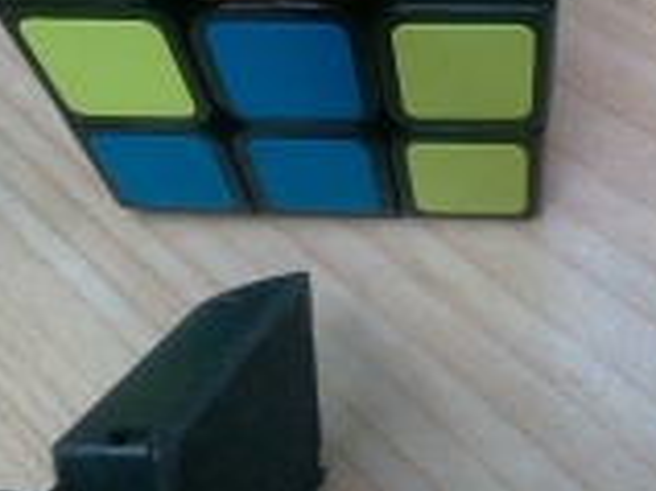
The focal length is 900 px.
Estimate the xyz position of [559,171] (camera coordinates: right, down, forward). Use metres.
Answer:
(0.031, -0.010, 0.120)

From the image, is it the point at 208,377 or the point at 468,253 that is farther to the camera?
the point at 468,253

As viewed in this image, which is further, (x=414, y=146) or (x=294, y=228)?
(x=294, y=228)

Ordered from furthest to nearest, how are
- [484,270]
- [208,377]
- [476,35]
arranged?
[484,270]
[476,35]
[208,377]

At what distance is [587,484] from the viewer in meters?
0.097

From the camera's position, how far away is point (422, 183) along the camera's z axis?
0.105 metres

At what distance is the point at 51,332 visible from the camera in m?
0.122

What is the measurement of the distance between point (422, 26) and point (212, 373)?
41 millimetres

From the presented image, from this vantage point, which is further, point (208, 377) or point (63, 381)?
point (63, 381)

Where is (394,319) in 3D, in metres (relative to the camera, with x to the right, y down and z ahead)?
(0.008, 0.009, 0.113)

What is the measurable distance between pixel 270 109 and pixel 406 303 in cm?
3.3

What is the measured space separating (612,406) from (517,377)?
0.039 ft

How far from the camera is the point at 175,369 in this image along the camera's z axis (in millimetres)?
72

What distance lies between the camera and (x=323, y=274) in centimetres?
11.9

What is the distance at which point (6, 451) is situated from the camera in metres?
0.115

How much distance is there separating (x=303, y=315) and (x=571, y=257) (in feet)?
0.137

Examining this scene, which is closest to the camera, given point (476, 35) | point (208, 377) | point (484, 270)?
point (208, 377)

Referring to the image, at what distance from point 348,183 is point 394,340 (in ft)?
0.069

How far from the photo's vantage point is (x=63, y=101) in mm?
98

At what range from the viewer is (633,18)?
0.132m

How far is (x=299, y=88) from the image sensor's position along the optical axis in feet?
0.298

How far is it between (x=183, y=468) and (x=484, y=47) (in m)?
0.052

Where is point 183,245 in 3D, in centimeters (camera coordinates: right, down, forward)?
(-1.8, 0.0, 12.6)
